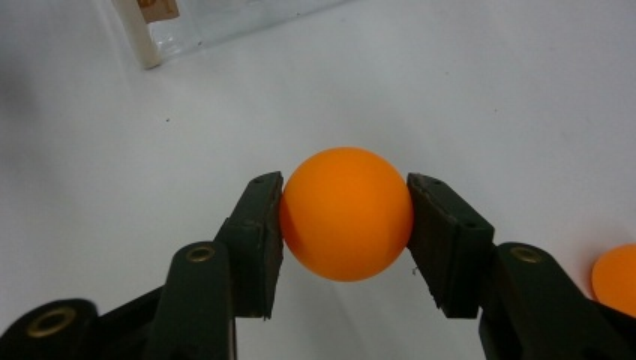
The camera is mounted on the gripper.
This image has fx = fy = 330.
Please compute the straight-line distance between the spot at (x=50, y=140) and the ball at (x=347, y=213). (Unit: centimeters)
approximately 18.0 cm

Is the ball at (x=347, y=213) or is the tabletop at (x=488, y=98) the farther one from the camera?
the tabletop

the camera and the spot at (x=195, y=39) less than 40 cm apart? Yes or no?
yes

